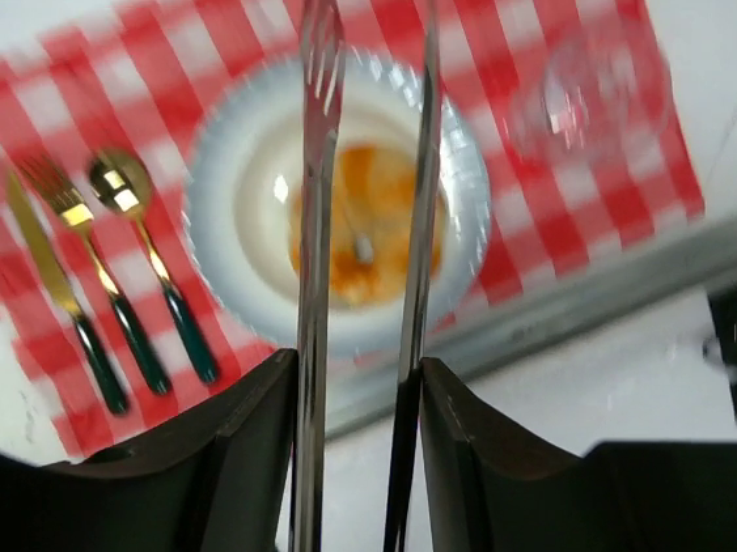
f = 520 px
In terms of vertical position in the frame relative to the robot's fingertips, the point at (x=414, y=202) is further up.
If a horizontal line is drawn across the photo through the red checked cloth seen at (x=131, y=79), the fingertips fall below it.
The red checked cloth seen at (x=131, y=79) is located 312 mm from the end effector's fingertips.
